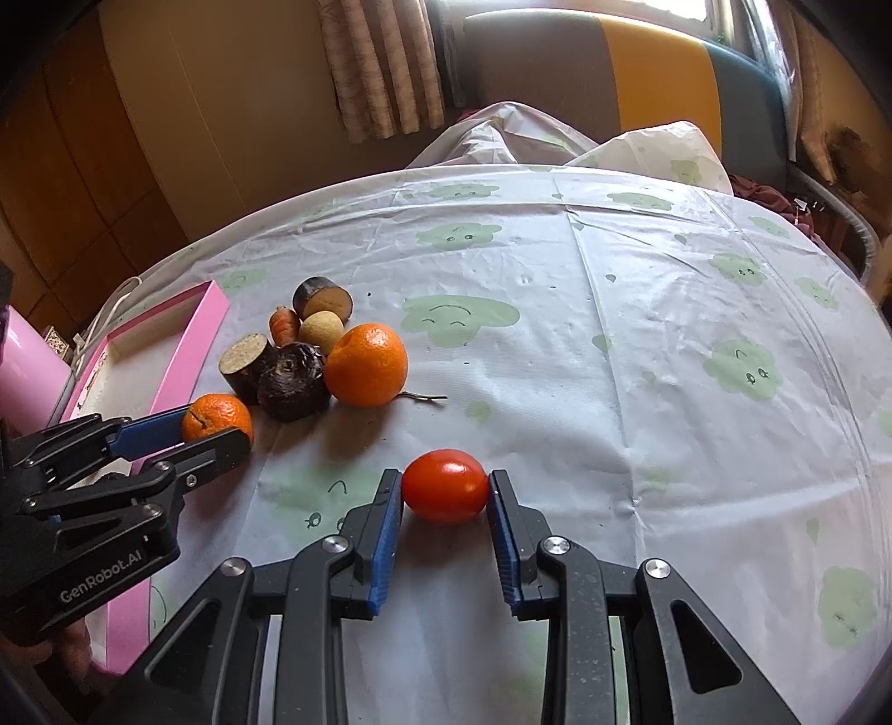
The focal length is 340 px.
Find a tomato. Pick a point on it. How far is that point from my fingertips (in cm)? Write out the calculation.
Where the fingertips would meet: at (446, 484), depth: about 12.9 cm
Tomato: at (445, 486), depth: about 11.1 cm
Forward = object depth - fingertip depth = 11.1 - 12.9 = -1.8 cm
Right of the fingertips: about 0.0 cm
Down from the fingertips: about -0.5 cm
Distance = sqrt(forward^2 + right^2 + down^2) = sqrt((-1.8)^2 + 0.0^2 + (-0.5)^2) = 1.9 cm
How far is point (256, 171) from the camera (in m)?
1.03
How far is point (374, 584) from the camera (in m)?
0.07
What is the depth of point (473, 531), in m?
0.12
